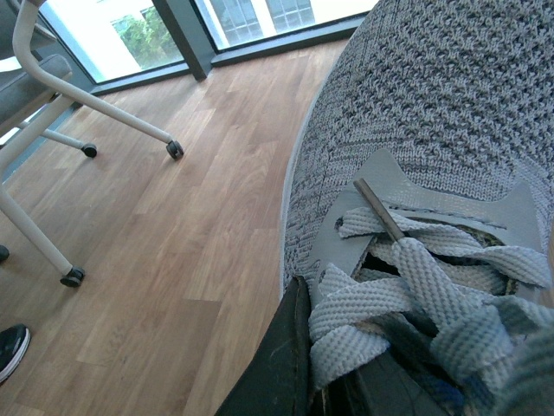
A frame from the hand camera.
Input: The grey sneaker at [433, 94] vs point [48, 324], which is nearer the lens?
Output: The grey sneaker at [433, 94]
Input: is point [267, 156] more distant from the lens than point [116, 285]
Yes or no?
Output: Yes
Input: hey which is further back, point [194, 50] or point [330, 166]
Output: Point [194, 50]
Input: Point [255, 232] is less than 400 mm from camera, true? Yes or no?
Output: No
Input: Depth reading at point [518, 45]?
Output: Approximately 96 mm
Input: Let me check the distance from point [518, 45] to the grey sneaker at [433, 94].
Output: Approximately 27 mm
